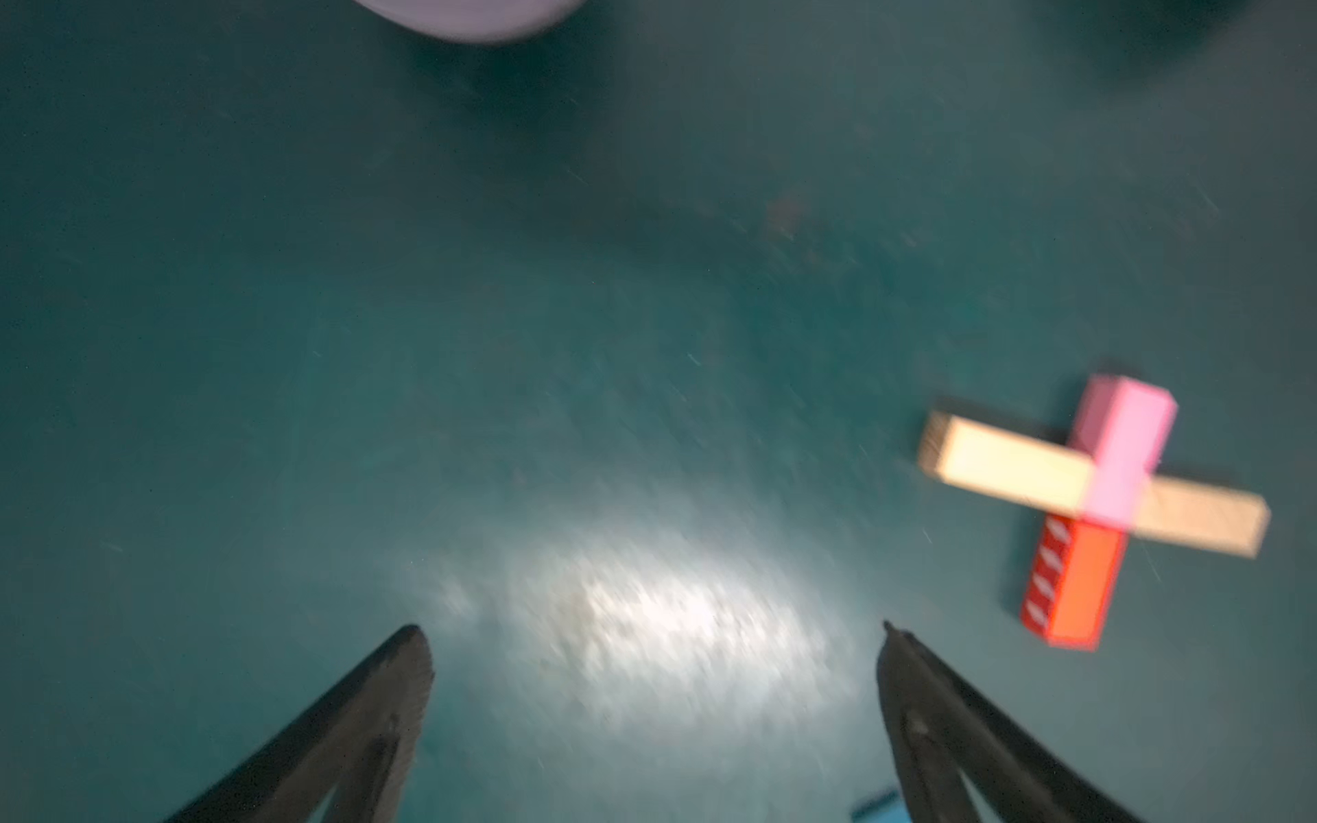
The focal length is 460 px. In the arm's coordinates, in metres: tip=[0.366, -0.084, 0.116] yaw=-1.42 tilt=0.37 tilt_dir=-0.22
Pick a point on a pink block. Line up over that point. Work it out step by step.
Pink block: at (1127, 409)
Going straight down, the gripper lands at: (620, 496)
Error right in the image ≈ 0.225 m
Error up in the image ≈ 0.031 m
Image right, in the arm's axes = (cos(yaw), sin(yaw)) = (cos(-1.42), sin(-1.42)) = (0.150, -0.989)
Image up, in the arm's axes = (-sin(yaw), cos(yaw)) = (0.989, 0.150)
Move = error right * image right + error up * image up = 0.225 * (0.150, -0.989) + 0.031 * (0.989, 0.150) = (0.064, -0.218) m
Target = tip + move = (0.366, -0.084) + (0.064, -0.218) = (0.430, -0.302) m
Distance to move = sqrt(0.064^2 + (-0.218)^2) = 0.227 m
Lined up to begin with (within 0.02 m)? 0.227 >= 0.02, so no
